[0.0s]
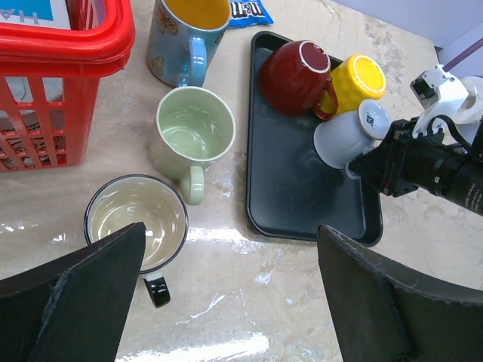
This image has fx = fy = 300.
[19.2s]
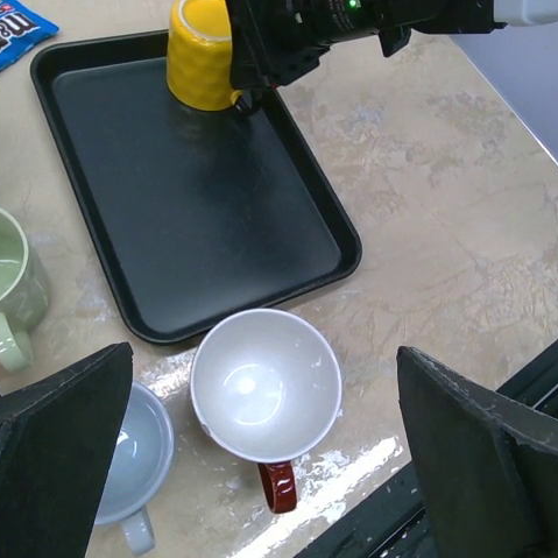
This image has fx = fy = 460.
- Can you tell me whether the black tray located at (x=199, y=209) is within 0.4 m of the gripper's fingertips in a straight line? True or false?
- true
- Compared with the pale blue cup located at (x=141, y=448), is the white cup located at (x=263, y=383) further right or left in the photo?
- right
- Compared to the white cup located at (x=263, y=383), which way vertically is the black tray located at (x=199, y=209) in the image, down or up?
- up
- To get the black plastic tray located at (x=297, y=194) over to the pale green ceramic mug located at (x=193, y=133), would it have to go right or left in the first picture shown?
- left
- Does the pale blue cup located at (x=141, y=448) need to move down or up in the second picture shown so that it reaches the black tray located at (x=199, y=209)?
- up
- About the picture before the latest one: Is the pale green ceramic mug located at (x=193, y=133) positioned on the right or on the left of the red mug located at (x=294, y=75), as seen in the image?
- left
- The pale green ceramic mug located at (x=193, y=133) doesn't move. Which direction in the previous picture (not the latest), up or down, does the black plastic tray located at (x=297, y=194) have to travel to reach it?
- up
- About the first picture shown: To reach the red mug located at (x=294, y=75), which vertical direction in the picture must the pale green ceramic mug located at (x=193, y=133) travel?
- up
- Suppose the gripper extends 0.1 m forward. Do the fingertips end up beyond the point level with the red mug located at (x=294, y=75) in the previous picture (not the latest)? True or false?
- false
